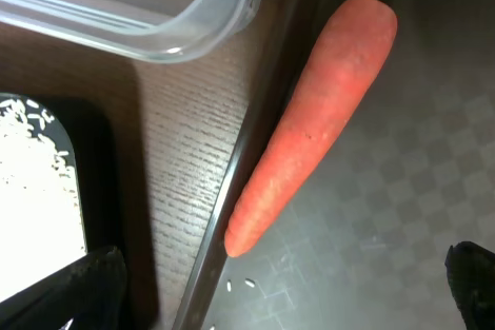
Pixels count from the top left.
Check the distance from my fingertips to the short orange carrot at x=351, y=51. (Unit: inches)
My estimate: 3.3 in.
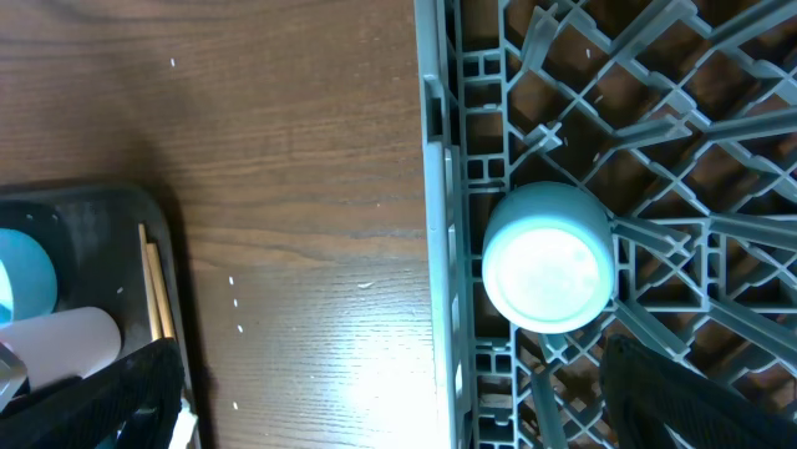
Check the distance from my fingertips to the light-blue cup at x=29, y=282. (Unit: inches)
My estimate: 15.8 in.
